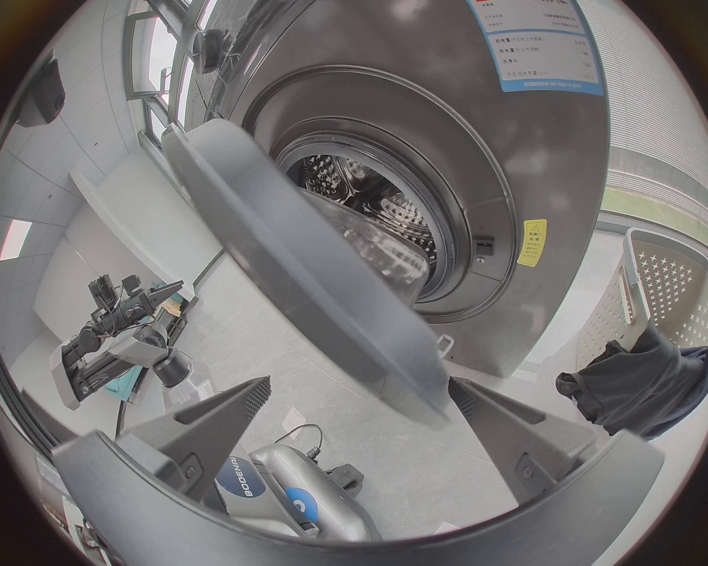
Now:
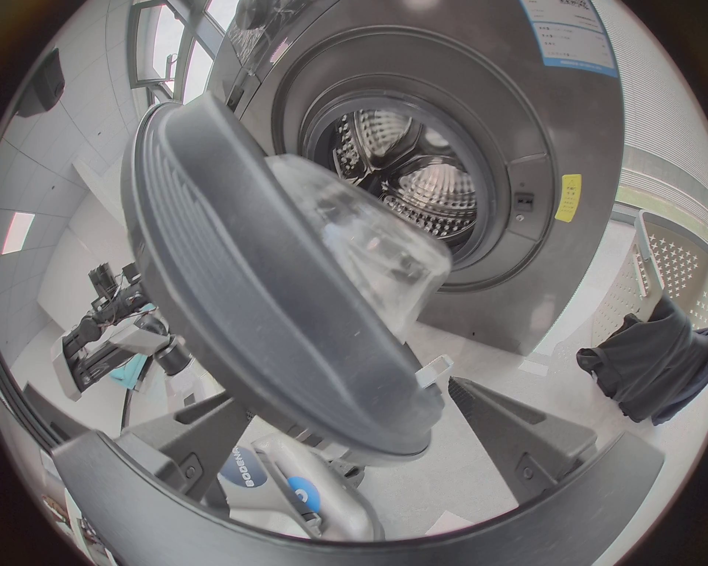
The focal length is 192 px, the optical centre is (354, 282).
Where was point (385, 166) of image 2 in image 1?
[365, 189]
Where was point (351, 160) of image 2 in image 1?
[332, 184]
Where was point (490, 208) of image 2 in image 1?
[449, 251]
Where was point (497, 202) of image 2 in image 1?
[456, 246]
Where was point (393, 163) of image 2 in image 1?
[372, 186]
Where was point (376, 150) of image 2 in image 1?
[356, 173]
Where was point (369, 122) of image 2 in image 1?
hidden
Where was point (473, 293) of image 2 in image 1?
[444, 323]
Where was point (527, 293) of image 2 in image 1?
[495, 327]
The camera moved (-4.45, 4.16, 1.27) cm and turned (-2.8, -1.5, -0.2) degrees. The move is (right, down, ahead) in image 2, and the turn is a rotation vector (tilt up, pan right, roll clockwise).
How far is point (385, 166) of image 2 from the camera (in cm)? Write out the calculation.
In image 1: (365, 189)
Lens distortion: too large to triangulate
Estimated depth ≈ 54.6 cm
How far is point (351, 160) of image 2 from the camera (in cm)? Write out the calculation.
In image 1: (332, 184)
Lens distortion: too large to triangulate
Estimated depth ≈ 53.7 cm
